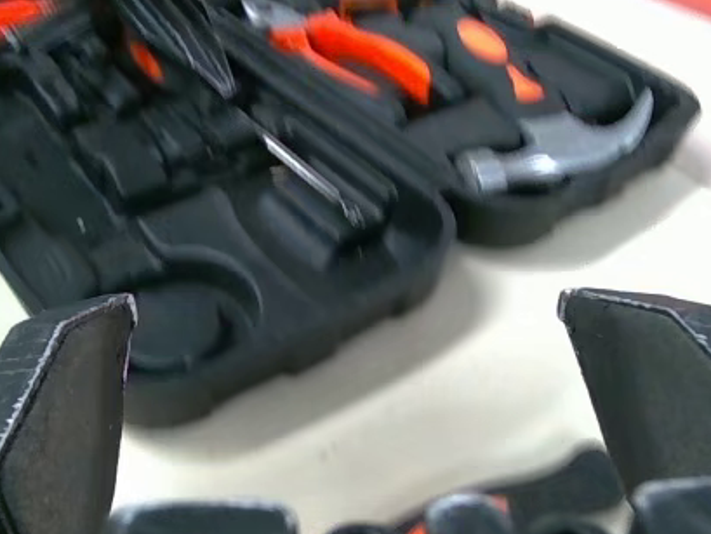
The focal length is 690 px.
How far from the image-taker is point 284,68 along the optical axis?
0.32m

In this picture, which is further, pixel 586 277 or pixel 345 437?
pixel 586 277

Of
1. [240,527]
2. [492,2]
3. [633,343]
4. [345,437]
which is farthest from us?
[492,2]

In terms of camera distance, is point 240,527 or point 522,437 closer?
point 240,527

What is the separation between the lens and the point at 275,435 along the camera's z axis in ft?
0.71

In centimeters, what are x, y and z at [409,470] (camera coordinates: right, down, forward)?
(1.7, 6.2, 20.8)

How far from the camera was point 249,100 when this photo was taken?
31.6 centimetres

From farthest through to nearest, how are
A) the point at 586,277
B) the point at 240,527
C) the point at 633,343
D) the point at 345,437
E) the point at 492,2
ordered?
the point at 492,2 → the point at 586,277 → the point at 345,437 → the point at 633,343 → the point at 240,527

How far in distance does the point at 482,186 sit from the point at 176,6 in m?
0.17

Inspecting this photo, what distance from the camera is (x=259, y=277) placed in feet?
0.80

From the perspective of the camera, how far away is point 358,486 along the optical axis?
203 mm

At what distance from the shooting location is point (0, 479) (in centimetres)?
5.5

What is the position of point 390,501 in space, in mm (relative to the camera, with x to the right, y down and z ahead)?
(10, 69, 199)

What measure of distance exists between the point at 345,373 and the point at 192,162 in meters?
0.12

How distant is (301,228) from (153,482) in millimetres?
112

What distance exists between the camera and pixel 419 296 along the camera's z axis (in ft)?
0.80

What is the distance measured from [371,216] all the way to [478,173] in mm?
48

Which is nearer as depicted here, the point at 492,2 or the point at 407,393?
the point at 407,393

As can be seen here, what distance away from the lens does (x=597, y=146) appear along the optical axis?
0.965ft

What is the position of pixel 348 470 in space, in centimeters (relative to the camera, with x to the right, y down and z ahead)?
(-0.2, 6.2, 20.7)

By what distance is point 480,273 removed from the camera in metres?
0.28

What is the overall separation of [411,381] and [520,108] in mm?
146

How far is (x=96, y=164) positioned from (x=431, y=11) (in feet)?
0.68
